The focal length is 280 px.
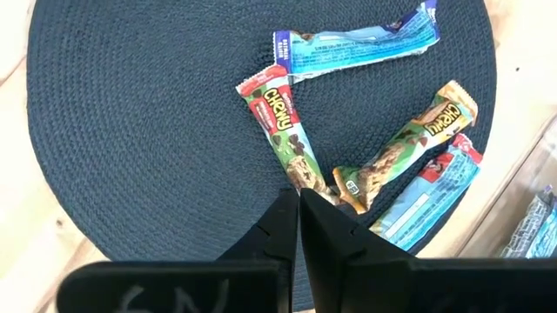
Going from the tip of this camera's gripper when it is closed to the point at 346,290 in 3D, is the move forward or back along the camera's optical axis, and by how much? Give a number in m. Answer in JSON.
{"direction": "back", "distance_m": 0.049}

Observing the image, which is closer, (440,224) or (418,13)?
(418,13)

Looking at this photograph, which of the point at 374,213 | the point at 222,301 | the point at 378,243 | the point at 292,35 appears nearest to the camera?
the point at 222,301

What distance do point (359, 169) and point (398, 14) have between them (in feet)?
0.45

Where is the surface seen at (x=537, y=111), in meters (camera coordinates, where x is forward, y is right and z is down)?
(0.247, 0.229, -0.037)

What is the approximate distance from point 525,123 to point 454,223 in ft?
0.35

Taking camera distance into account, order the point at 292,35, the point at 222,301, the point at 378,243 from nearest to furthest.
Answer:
the point at 222,301
the point at 378,243
the point at 292,35

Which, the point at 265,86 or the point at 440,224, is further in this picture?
the point at 440,224

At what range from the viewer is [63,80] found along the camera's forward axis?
218 millimetres

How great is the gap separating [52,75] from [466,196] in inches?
13.88

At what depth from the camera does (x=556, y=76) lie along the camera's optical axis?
247 millimetres

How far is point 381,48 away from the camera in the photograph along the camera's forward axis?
8.45 inches

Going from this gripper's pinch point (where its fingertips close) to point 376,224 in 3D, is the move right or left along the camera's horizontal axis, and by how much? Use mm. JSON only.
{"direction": "right", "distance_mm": 68}

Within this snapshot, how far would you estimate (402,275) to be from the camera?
40 millimetres

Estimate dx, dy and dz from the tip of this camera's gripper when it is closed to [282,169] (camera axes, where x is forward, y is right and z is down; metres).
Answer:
(0.120, -0.006, -0.006)

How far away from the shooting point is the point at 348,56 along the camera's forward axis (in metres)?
0.21

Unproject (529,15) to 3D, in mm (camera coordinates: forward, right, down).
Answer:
(245, 220, -121)

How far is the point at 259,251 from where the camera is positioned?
6.1 cm

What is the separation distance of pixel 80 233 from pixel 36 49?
0.481 feet

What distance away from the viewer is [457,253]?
24.3 centimetres

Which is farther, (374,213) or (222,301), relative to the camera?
(374,213)

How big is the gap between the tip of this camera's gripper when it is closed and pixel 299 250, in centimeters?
13.4

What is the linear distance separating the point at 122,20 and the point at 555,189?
393 millimetres

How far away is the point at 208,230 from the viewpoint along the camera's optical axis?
0.740 ft

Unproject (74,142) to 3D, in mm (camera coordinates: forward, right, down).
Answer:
(219, -158, -9)

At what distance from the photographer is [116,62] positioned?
22.1 centimetres

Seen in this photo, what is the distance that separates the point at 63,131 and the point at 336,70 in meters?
0.22
